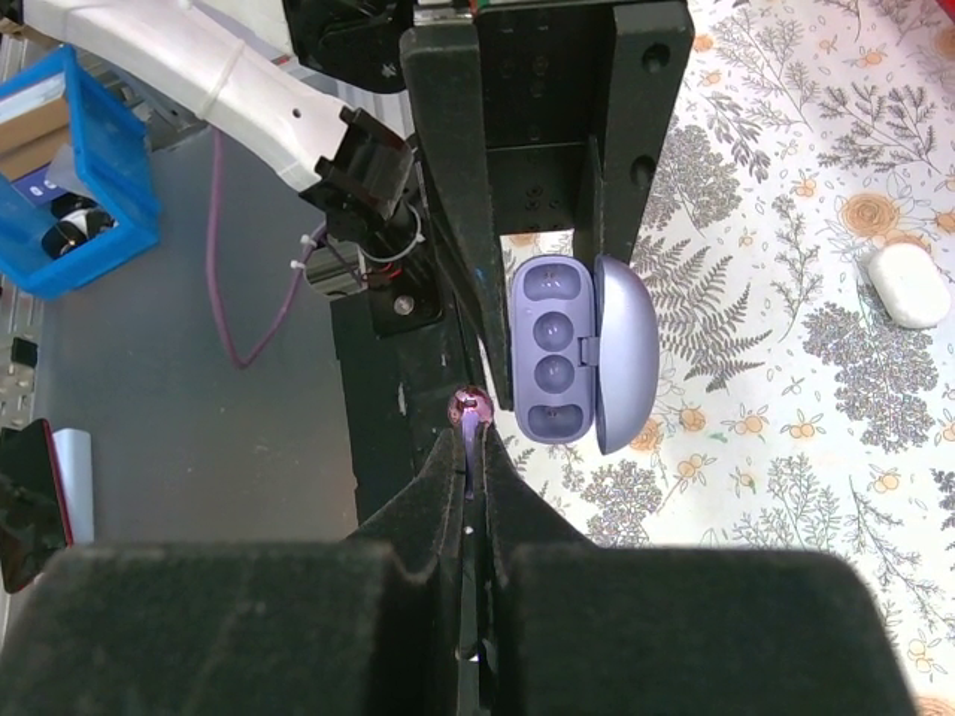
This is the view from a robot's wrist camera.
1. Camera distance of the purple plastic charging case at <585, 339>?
0.194 metres
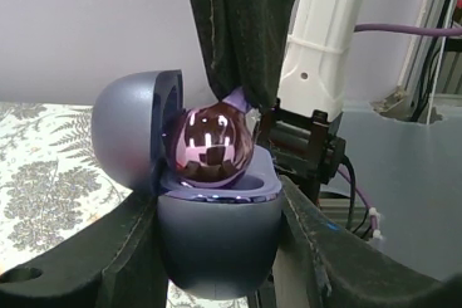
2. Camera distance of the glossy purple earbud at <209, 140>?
0.104 metres
